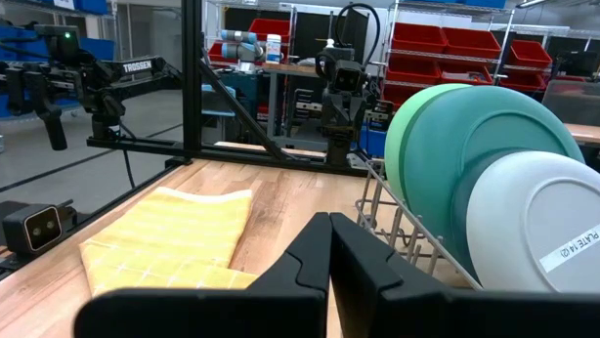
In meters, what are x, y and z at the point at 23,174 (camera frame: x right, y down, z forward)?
(-2.226, 0.043, 2.519)

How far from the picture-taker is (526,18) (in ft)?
13.77

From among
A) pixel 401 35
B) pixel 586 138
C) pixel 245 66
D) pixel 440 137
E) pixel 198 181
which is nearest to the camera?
pixel 440 137

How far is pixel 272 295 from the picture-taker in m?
0.03

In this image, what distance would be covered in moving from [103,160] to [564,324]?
137.55 inches

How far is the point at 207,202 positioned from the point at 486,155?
1.389ft

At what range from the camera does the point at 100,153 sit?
3.13 m

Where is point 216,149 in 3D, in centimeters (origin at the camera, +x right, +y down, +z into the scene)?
(-21.9, -5.0, 82.8)

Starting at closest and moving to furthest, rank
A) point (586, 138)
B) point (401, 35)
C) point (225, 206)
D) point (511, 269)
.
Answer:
1. point (511, 269)
2. point (225, 206)
3. point (586, 138)
4. point (401, 35)

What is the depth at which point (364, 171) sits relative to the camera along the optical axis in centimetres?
75.8

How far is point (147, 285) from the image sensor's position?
329mm

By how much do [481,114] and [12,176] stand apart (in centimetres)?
324.0

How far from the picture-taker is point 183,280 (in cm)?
34.5

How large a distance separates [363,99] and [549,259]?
0.38m

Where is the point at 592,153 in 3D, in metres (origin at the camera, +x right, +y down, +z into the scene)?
(2.193, -0.113, 2.343)

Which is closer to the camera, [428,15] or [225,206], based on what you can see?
[225,206]

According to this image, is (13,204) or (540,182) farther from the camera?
(13,204)

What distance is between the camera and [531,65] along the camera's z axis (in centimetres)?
352.2

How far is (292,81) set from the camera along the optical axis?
2955 mm

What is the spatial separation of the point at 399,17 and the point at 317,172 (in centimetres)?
347.2

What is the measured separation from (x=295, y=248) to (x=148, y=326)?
0.141 feet

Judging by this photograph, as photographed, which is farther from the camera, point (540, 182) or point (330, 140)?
point (330, 140)

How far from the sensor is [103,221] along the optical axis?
0.47 metres
